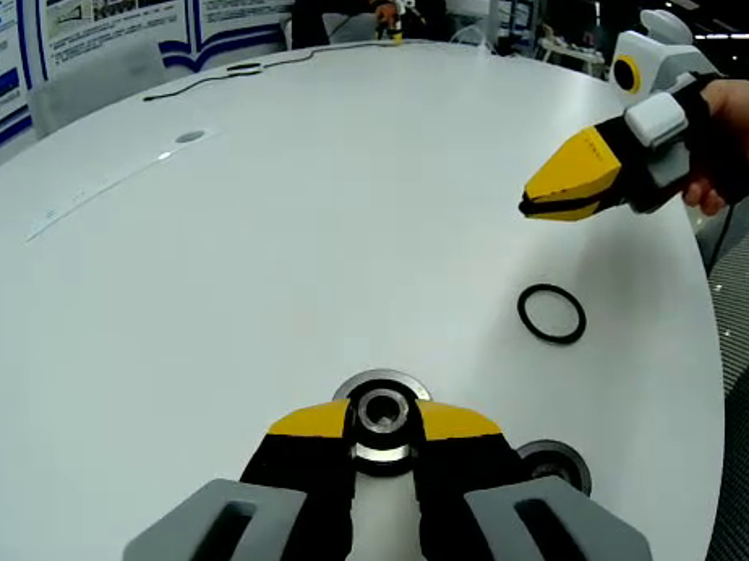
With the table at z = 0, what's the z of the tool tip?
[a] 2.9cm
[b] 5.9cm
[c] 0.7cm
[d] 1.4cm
a
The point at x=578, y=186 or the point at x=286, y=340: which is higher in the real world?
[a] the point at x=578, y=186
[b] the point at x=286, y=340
a
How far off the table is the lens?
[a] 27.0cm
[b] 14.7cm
b
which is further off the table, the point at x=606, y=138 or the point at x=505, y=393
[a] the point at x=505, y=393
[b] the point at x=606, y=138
b
